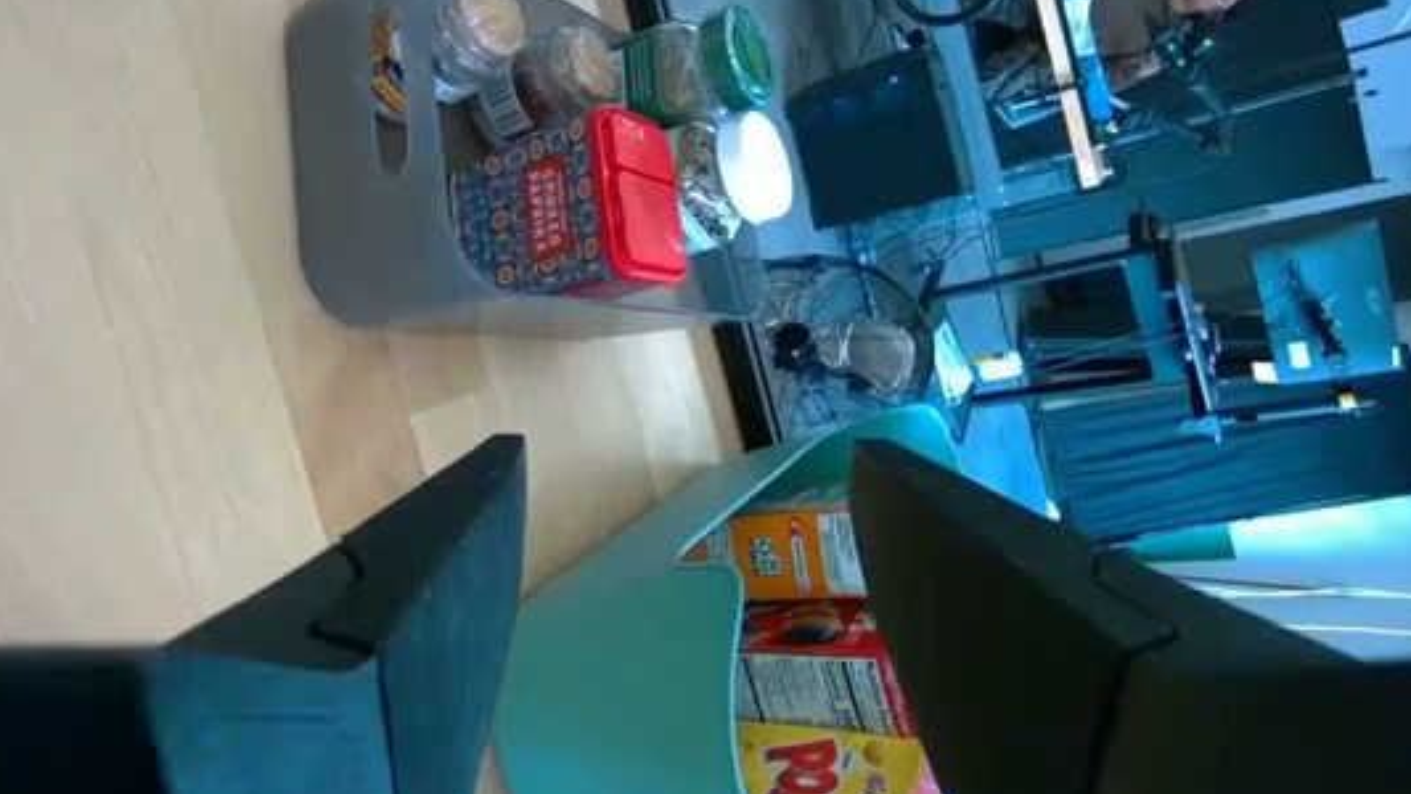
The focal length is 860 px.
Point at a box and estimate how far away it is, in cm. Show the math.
Pixel: (814, 676)
Opposite edges: (825, 602), (825, 726)
Apparent size = 726 − 602 = 124 px
True size ≈ 5.3 cm
Distance from the camera = focal length × true size ÷ apparent size = 860 × 5.3 ÷ 124 = 36.8 cm
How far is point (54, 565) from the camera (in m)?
0.222
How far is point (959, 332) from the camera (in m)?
3.467
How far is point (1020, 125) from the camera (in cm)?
296.9
